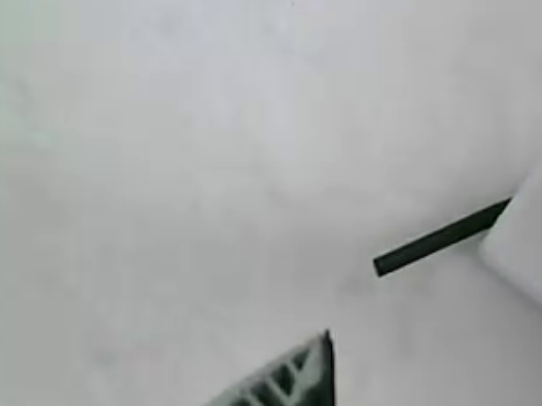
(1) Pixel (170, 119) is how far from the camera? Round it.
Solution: 0.20 metres
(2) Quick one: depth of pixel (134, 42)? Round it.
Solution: 0.20 metres
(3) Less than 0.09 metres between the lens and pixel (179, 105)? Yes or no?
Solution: no
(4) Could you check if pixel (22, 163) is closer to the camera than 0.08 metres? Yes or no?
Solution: no
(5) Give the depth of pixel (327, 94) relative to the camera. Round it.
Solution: 0.20 metres
